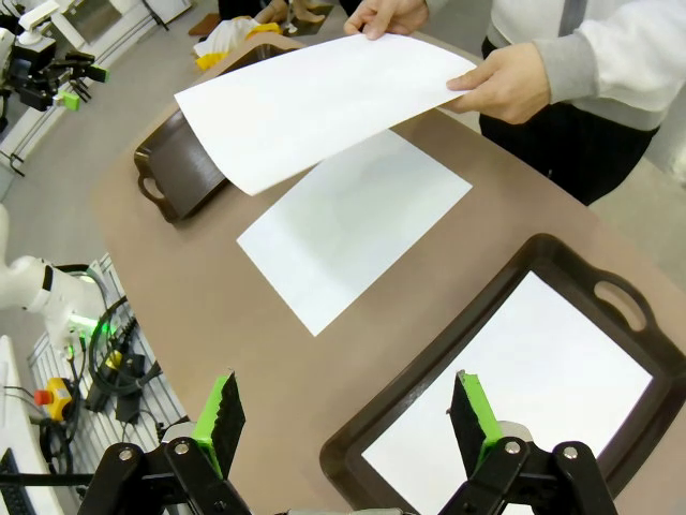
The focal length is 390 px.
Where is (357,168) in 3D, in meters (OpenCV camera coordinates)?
(0.018, -0.151, 0.572)

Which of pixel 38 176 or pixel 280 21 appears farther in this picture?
pixel 38 176

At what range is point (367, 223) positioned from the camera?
20.92 inches

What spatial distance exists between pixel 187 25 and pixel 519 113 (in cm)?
353.4

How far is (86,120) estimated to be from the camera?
2637 millimetres

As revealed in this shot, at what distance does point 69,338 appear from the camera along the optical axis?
28.28 inches

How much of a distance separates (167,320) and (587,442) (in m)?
0.61

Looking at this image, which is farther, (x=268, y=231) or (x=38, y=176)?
(x=38, y=176)

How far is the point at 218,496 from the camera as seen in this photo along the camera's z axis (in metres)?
0.07

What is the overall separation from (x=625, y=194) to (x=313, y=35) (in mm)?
1969

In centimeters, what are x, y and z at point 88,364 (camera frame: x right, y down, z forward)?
(-57.8, 21.3, 71.5)

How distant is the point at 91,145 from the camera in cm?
241.2

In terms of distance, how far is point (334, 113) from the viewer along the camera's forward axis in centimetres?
33.5

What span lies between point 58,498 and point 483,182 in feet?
3.61

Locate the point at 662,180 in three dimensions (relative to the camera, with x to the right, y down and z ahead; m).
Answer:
(1.388, -0.386, 1.245)

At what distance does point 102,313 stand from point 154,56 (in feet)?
9.59

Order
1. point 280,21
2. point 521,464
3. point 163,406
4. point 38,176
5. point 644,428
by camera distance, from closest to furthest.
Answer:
point 521,464
point 644,428
point 163,406
point 280,21
point 38,176

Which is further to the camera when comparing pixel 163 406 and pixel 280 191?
pixel 163 406

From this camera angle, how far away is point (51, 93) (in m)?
0.40

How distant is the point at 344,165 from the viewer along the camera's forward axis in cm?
58.1

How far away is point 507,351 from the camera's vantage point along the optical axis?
0.41 meters

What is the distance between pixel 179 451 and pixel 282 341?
418 millimetres

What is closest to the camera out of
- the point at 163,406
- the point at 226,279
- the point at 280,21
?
the point at 226,279
